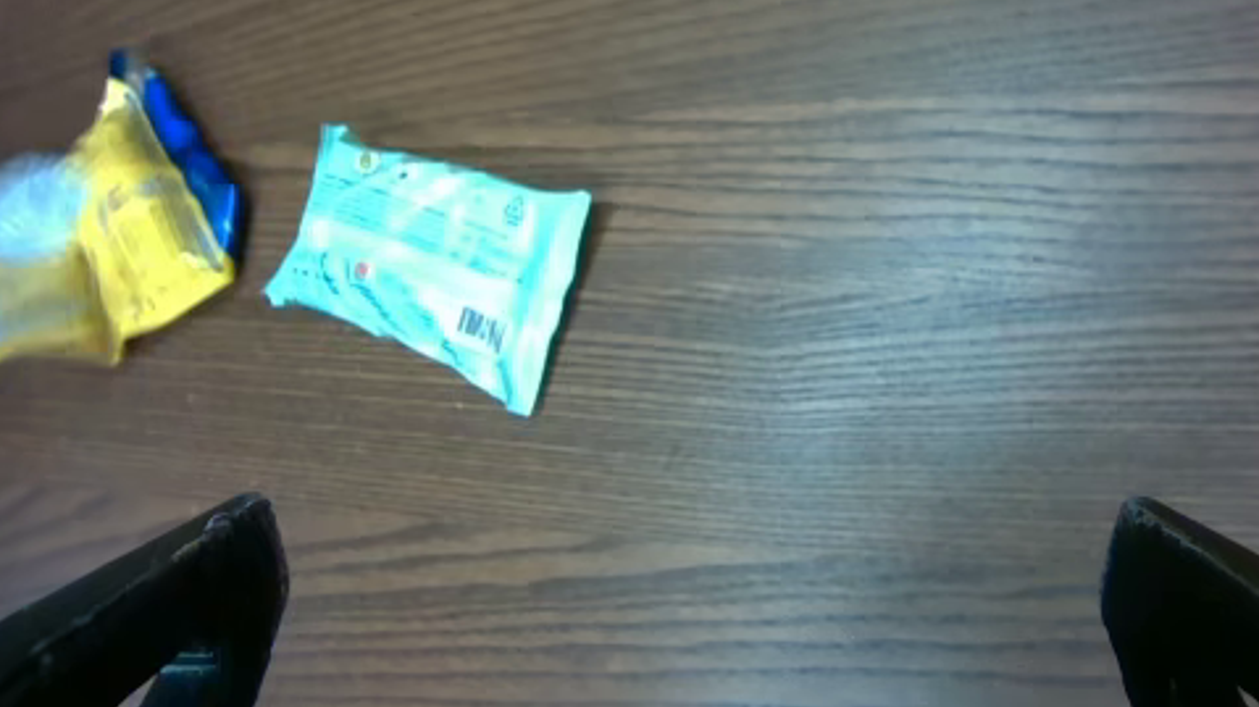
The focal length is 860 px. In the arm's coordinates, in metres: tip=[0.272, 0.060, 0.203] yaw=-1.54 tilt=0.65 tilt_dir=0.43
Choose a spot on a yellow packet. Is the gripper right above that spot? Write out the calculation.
Yellow packet: pixel (56, 253)
Going straight down, the gripper lands at: (866, 429)
Error right in the picture ~ -0.377 m
Error up in the picture ~ 0.073 m
Picture right, in the arm's axes = (cos(yaw), sin(yaw)) = (cos(-1.54), sin(-1.54)) = (0.031, -1.000)
Picture up, in the arm's axes = (-sin(yaw), cos(yaw)) = (1.000, 0.031)
Move = error right * picture right + error up * picture up = -0.377 * (0.031, -1.000) + 0.073 * (1.000, 0.031) = (0.061, 0.379) m
Target = tip + move = (0.272, 0.060) + (0.061, 0.379) = (0.333, 0.439) m
Length of the move = sqrt(0.061**2 + 0.379**2) = 0.384 m
Lined up (within 0.02 m)? 0.384 >= 0.02, so no
